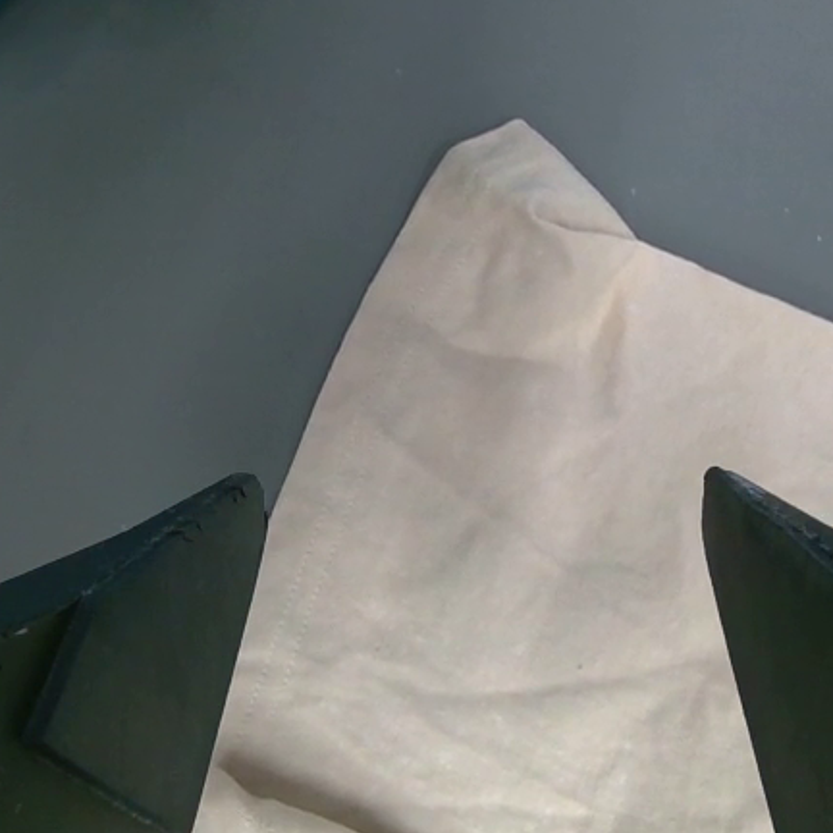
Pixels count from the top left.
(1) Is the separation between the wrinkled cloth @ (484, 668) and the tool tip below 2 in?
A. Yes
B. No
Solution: B.
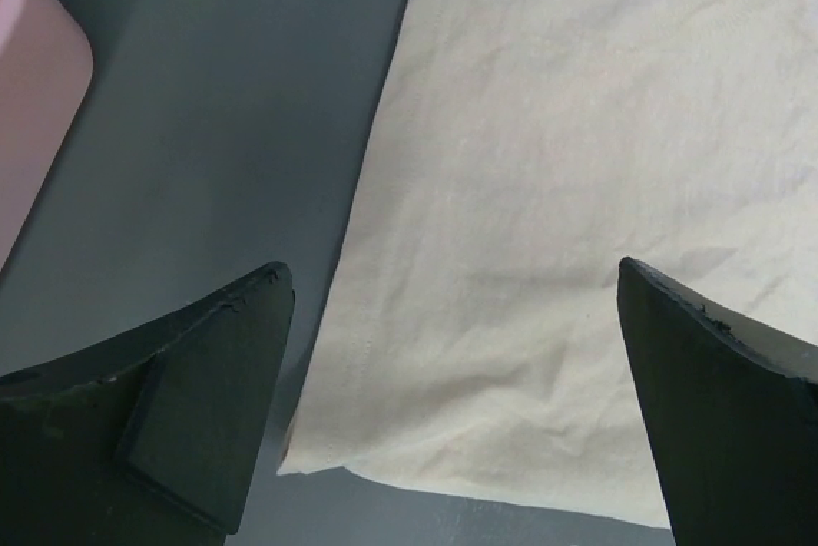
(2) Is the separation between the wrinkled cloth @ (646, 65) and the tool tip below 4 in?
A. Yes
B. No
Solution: B.
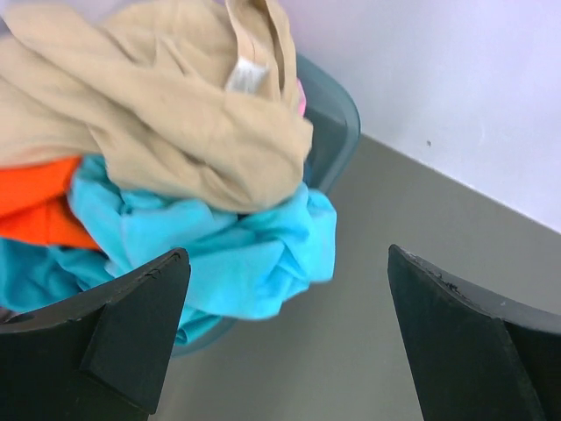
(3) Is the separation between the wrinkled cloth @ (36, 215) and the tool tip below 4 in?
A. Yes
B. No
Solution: B.
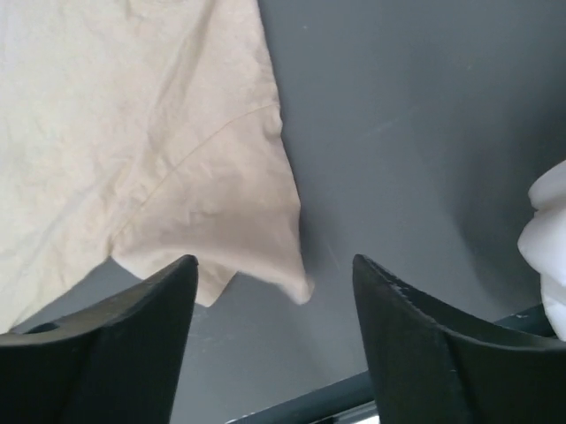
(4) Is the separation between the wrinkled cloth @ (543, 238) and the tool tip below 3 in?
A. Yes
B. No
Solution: B.
